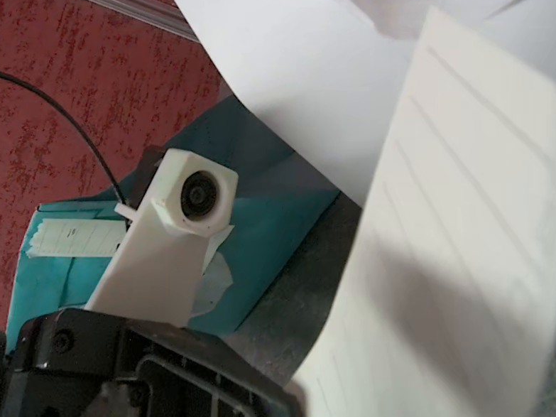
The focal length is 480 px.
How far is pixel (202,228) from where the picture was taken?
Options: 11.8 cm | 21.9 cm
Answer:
21.9 cm
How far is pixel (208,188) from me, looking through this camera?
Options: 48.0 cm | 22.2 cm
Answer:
22.2 cm
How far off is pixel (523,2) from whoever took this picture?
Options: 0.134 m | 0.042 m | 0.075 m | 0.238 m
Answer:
0.134 m
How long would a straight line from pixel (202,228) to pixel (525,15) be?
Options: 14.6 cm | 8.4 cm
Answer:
14.6 cm
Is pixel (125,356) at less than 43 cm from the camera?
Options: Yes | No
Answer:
Yes
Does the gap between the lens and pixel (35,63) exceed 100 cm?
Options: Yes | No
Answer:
No
